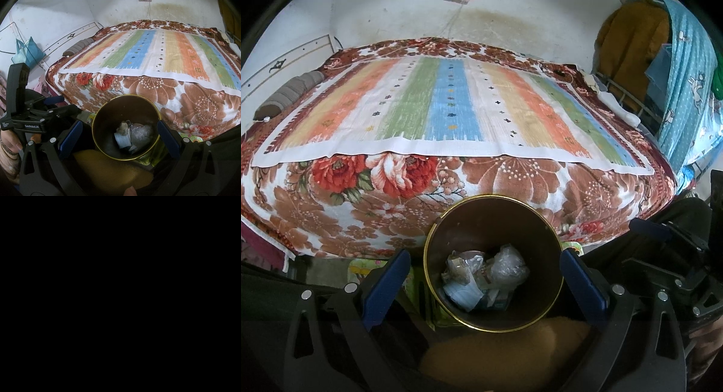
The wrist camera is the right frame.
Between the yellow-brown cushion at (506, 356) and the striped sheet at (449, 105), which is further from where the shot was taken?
striped sheet
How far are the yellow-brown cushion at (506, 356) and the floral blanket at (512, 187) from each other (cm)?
30.3
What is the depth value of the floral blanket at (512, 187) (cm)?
34.7
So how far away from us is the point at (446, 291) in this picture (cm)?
39.0
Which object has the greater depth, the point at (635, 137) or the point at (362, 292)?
point at (635, 137)
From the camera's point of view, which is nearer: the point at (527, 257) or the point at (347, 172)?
point at (347, 172)
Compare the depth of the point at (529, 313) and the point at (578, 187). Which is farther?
point at (578, 187)
